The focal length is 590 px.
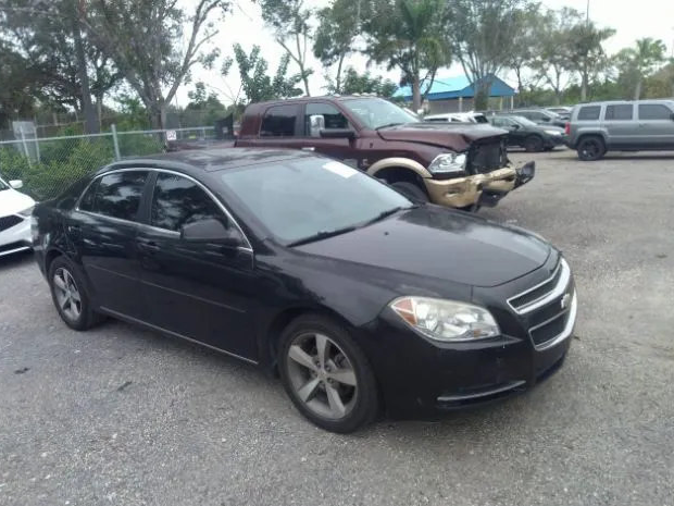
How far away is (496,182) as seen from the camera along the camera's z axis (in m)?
7.39

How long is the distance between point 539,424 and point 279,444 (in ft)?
4.76

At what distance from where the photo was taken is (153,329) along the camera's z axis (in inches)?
175

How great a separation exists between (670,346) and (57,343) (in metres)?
4.78

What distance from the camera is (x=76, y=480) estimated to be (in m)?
3.11

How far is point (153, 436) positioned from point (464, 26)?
36713 millimetres

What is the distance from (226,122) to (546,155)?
36.3 ft

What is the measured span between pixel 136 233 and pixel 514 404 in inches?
112

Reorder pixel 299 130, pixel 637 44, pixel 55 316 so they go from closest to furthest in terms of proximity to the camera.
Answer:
1. pixel 55 316
2. pixel 299 130
3. pixel 637 44

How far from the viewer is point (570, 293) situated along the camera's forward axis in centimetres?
357

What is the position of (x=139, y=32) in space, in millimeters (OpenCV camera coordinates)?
(-6069, -6787, 18259)

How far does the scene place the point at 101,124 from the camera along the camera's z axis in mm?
30580

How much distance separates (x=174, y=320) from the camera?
13.8ft

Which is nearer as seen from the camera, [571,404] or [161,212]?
[571,404]

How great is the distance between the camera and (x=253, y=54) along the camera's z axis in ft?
81.6

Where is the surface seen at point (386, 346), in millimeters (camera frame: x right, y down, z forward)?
(251, 474, 3017)

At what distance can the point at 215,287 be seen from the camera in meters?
3.80

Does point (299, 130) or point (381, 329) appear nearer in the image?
point (381, 329)

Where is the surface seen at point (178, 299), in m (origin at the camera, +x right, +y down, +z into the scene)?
(-1.09, 0.32, 4.09)

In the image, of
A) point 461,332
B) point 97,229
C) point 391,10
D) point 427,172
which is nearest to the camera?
point 461,332

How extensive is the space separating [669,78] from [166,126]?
50.1 m

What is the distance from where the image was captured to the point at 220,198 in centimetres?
386

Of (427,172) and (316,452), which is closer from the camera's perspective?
(316,452)
